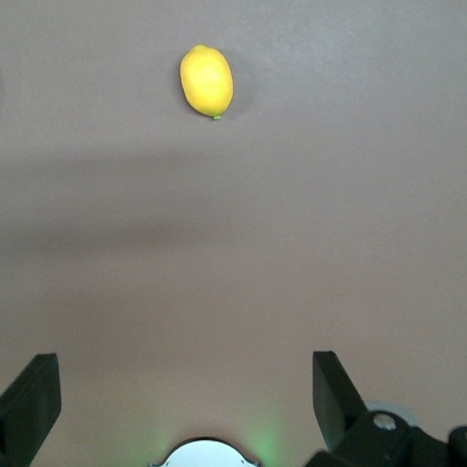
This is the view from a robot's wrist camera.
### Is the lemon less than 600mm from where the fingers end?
yes

